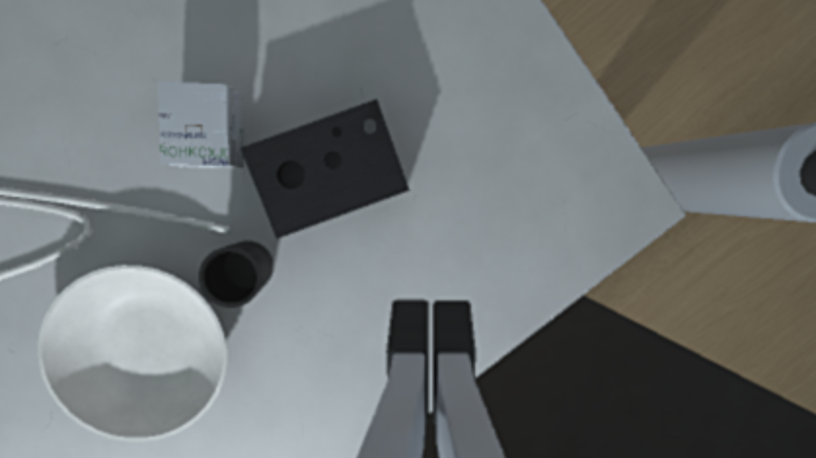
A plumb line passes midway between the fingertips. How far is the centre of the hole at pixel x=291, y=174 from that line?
90mm
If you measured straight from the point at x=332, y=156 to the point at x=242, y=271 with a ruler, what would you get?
131mm
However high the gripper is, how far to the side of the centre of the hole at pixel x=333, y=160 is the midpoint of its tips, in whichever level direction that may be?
72mm
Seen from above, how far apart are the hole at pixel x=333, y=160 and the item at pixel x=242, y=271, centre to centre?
120mm
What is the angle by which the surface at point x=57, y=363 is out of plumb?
33 degrees
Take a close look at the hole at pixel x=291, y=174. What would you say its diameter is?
22mm
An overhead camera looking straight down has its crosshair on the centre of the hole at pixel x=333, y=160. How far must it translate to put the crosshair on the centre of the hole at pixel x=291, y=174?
35mm
